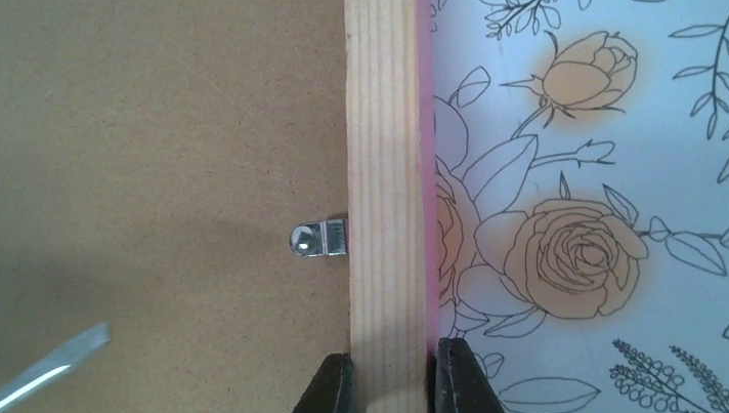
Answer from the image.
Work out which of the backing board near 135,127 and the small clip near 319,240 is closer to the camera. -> the small clip
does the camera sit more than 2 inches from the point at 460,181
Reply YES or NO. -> YES
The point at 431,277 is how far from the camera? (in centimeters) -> ~9.2 centimeters
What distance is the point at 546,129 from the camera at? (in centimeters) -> ~9.8 centimeters
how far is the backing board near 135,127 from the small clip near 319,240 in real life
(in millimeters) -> ~64 millimeters
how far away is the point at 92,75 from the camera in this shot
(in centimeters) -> ~12.6 centimeters
